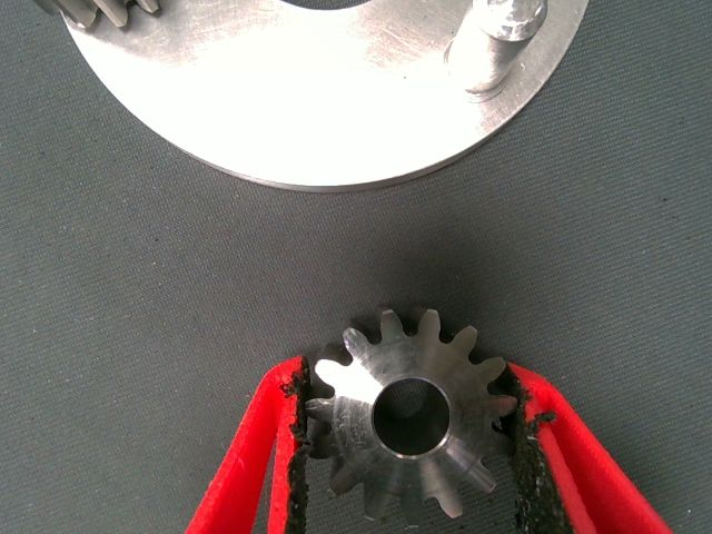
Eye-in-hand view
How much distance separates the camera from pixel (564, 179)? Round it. 11 centimeters
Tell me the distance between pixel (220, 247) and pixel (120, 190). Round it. 3 centimeters
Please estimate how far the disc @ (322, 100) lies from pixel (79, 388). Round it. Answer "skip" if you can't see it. 9 centimeters
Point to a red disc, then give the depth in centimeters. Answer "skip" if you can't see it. skip
